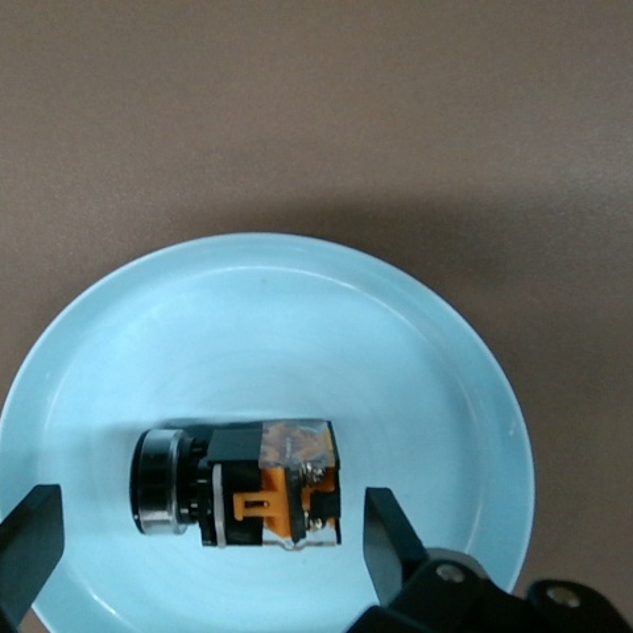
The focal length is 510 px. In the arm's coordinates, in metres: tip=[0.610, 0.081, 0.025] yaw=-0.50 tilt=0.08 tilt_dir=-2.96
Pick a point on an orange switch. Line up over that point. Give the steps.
Orange switch: pixel (240, 483)
Where the gripper would land: (213, 515)
Offset right in the image ≈ 0.010 m
Offset up in the image ≈ 0.013 m
Image right, in the arm's axes = (cos(yaw), sin(yaw)) = (cos(-0.50), sin(-0.50)) = (0.878, -0.479)
Image up, in the arm's axes = (-sin(yaw), cos(yaw)) = (0.479, 0.878)
Move = offset right × image right + offset up × image up = 0.010 × (0.878, -0.479) + 0.013 × (0.479, 0.878) = (0.015, 0.007) m
New position = tip + move = (0.610, 0.081) + (0.015, 0.007) = (0.625, 0.088) m
Distance to move = √(0.015² + 0.007²) = 0.017 m
Lined up already (within 0.02 m)? 0.017 < 0.02, so yes
